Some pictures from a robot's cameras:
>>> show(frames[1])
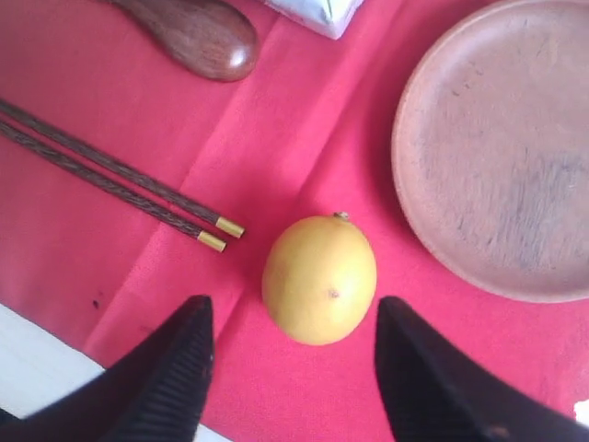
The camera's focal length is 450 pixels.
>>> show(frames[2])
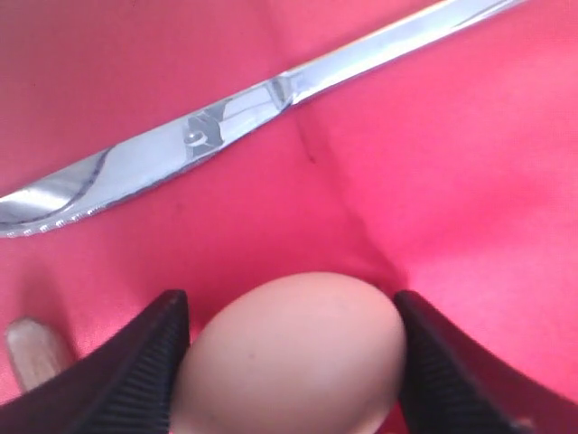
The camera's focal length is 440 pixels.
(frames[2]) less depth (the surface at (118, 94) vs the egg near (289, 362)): the egg near (289, 362)
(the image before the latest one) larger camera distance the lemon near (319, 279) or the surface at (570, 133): the surface at (570, 133)
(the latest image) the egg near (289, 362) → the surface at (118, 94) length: 97 mm
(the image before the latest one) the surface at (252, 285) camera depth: 248 mm
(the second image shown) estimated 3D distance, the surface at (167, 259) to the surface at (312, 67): 72 mm
